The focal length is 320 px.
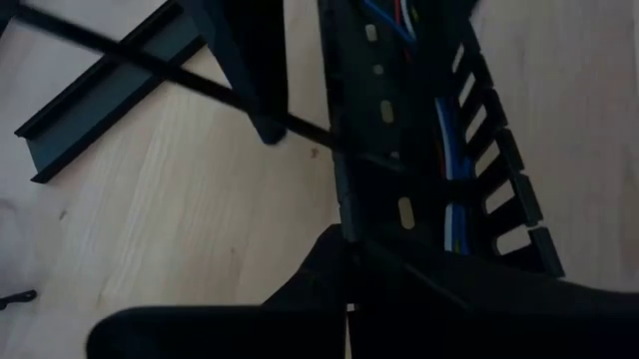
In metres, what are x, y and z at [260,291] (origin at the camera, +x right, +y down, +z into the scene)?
(-0.031, 0.055, 0.162)

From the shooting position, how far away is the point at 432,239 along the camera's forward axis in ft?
0.41

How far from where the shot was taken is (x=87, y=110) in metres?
0.23

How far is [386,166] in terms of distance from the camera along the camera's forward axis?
5.25 inches

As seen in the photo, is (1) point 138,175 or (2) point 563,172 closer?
(2) point 563,172

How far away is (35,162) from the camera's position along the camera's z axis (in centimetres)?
23.0

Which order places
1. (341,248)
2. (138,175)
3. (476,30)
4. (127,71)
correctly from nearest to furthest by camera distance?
(341,248) → (476,30) → (138,175) → (127,71)

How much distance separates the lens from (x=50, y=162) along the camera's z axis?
0.733ft

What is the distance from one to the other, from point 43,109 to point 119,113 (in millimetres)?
70

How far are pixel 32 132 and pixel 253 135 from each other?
0.595 ft

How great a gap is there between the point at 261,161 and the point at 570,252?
153 mm

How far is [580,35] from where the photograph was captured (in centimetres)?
15.8

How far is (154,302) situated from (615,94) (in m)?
0.25

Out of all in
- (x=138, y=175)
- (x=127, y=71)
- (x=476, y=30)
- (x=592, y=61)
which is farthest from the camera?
(x=127, y=71)

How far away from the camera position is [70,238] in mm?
204

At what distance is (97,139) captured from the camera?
8.86 inches

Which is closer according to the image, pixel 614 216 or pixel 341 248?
pixel 341 248

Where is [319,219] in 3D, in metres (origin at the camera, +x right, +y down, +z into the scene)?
(-0.001, 0.019, 0.165)

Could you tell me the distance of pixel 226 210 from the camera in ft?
0.59

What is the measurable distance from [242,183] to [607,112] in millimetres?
181

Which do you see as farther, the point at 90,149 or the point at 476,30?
the point at 90,149

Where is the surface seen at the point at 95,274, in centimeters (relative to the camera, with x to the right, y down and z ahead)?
(-13.5, 5.5, 19.1)

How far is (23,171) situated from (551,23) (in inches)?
13.83
